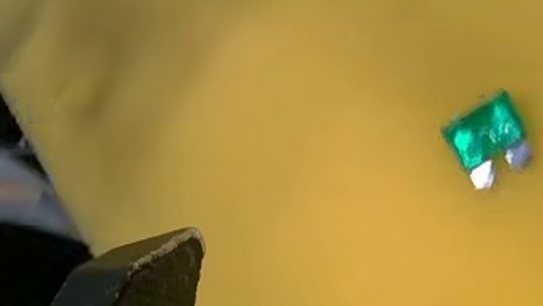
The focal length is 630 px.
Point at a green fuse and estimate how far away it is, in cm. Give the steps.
Position in the image: (493, 129)
Edge pixels: (460, 161), (522, 122)
Size in pixels = √((522 − 460)² + (161 − 122)²) = 73 px
Actual size ≈ 1.6 cm
Depth = focal length × actual size / size in pixels = 630 × 1.6 / 73 = 13.8 cm
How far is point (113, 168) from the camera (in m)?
0.235
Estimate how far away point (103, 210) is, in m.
0.233
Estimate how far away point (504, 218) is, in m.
0.142
